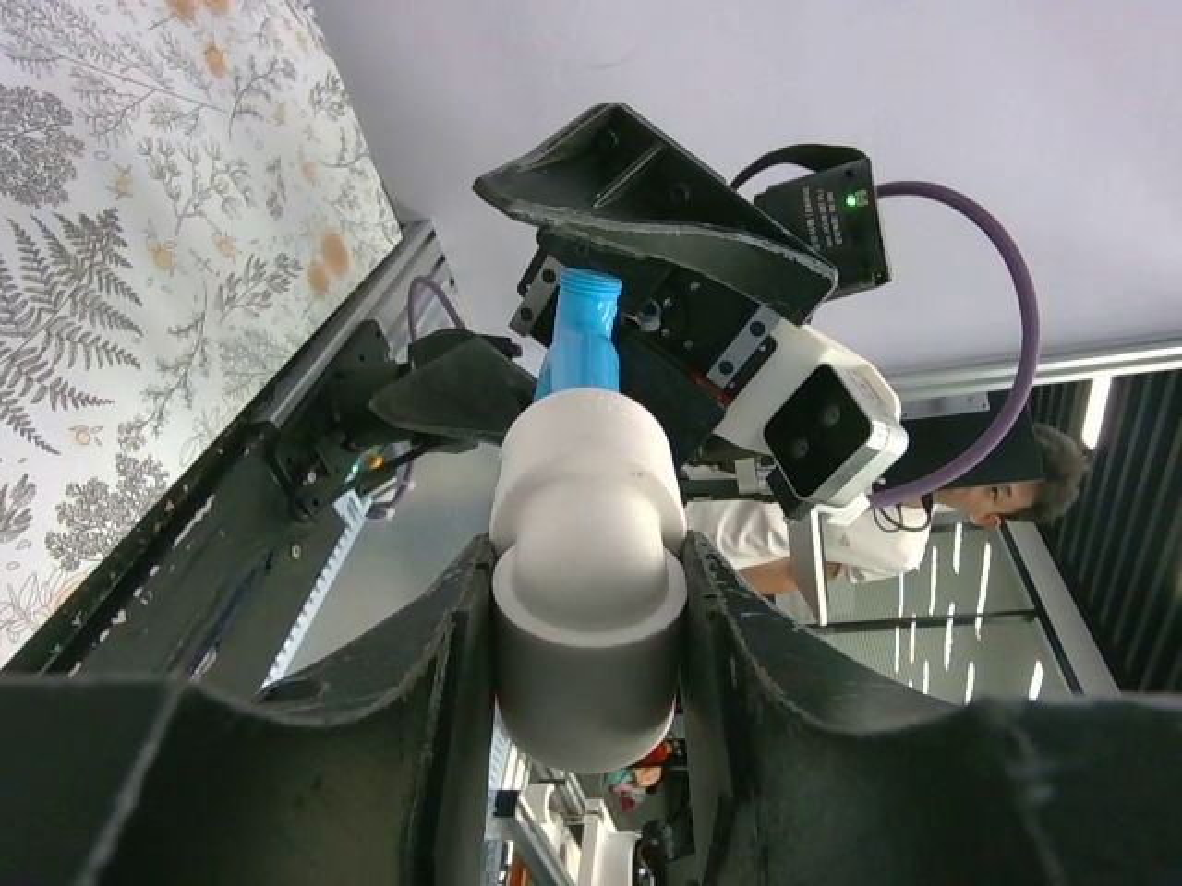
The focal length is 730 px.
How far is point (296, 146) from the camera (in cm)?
57.9
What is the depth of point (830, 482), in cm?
27.1
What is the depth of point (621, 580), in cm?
11.5
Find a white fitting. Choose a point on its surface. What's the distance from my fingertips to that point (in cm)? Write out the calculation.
Where the fingertips would meet: pixel (592, 540), depth ~ 14.9 cm
White fitting: pixel (588, 517), depth ~ 11.9 cm
Forward = object depth - fingertip depth = 11.9 - 14.9 = -3.0 cm
Right of the fingertips ~ 0.0 cm
Down from the fingertips ~ -0.8 cm
Distance = sqrt(forward**2 + right**2 + down**2) = sqrt((-3.0)**2 + 0.0**2 + (-0.8)**2) = 3.1 cm
